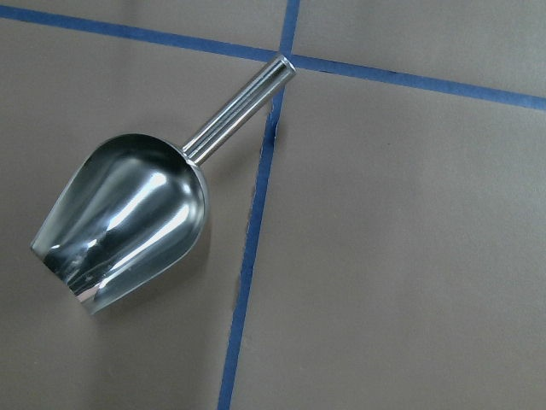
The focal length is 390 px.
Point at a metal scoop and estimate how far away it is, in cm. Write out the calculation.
Pixel: (128, 215)
Edge pixels: (62, 280), (285, 57)
Apparent size = √((285 − 62)² + (280 − 57)²) = 315 px
Actual size ≈ 23.1 cm
Depth = focal length × actual size / apparent size = 390 × 23.1 / 315 = 28.6 cm
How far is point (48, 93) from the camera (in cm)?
31.8
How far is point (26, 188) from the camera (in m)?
0.316
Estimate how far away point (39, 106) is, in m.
0.317
